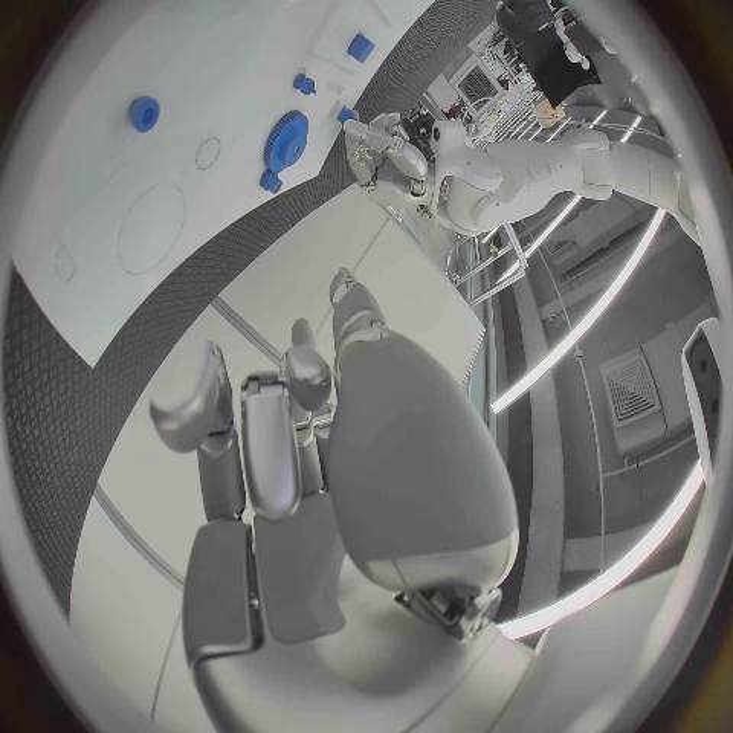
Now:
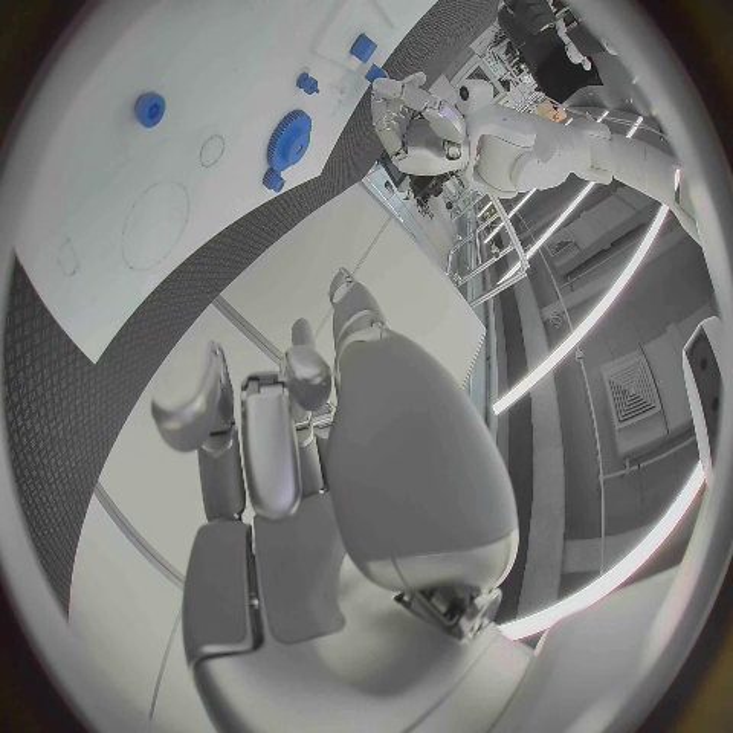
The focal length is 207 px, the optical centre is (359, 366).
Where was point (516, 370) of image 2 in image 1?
[515, 369]
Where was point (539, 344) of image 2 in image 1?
[538, 343]
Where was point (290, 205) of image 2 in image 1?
[288, 206]
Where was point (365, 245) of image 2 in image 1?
[364, 244]
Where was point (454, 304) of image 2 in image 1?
[453, 303]
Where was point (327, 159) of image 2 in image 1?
[325, 159]
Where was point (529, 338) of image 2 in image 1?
[528, 337]
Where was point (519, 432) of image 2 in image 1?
[519, 431]
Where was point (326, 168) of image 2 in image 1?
[324, 168]
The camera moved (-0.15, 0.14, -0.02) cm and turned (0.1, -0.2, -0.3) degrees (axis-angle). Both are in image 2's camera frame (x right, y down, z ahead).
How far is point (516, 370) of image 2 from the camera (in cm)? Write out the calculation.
Match in image 1: (515, 369)
Lens distortion: too large to triangulate
Estimated depth: about 232.9 cm
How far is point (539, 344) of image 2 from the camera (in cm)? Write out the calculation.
Match in image 1: (538, 343)
Lens distortion: too large to triangulate
Estimated depth: about 214.3 cm
